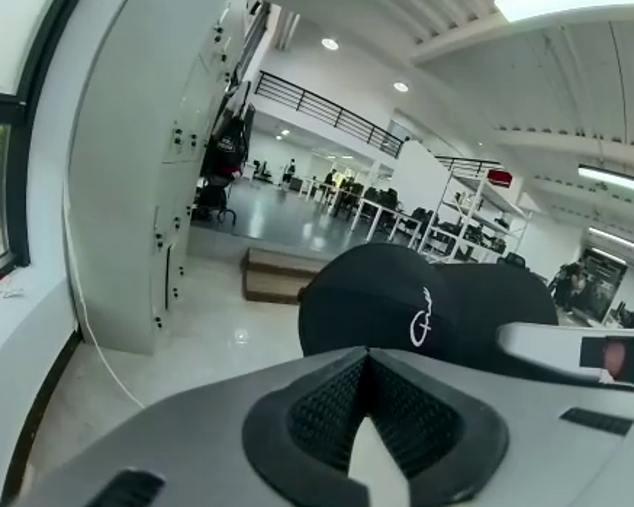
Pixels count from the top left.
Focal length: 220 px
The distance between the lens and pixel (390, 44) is 165.7 centimeters.
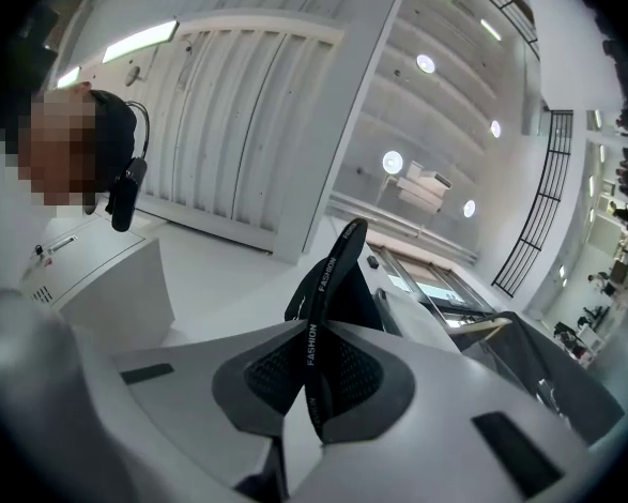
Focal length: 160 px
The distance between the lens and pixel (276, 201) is 139.6 centimeters.
